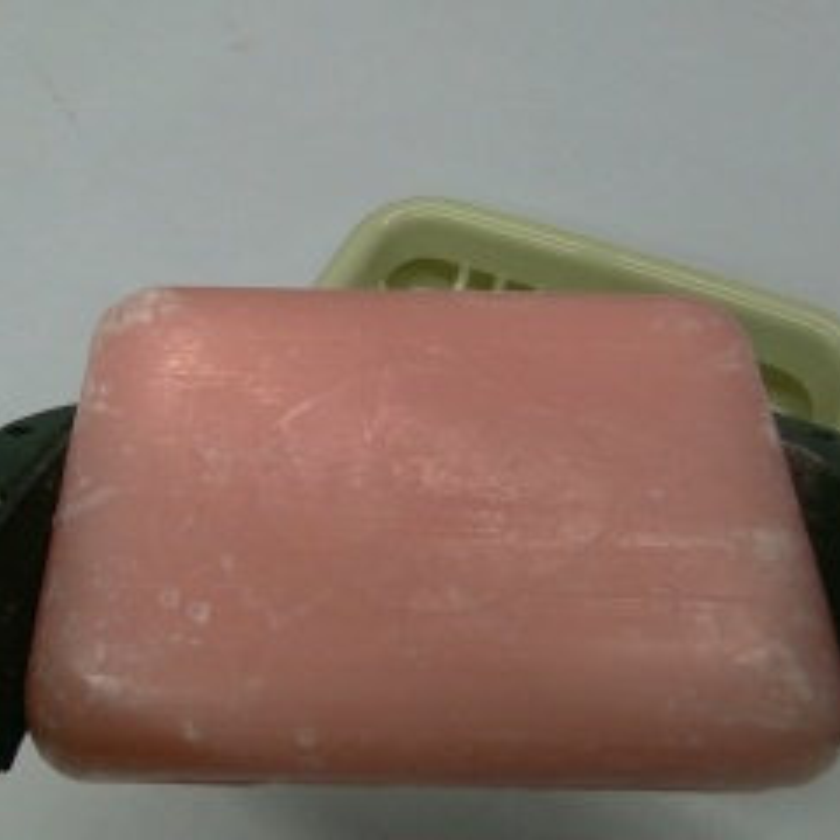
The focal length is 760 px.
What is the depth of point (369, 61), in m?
0.279
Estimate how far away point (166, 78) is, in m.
0.286
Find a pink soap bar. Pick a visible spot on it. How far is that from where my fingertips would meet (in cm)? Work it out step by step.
Where the fingertips would meet: at (405, 463), depth ≈ 11.2 cm
Pink soap bar: at (432, 565), depth ≈ 6.8 cm
Ahead = object depth - fingertip depth = 6.8 - 11.2 = -4.4 cm
Right of the fingertips ≈ -0.1 cm
Down from the fingertips ≈ 0.7 cm
Distance = √(ahead² + right² + down²) = √((-4.4)² + (-0.1)² + 0.7²) = 4.5 cm
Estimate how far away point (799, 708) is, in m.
0.063
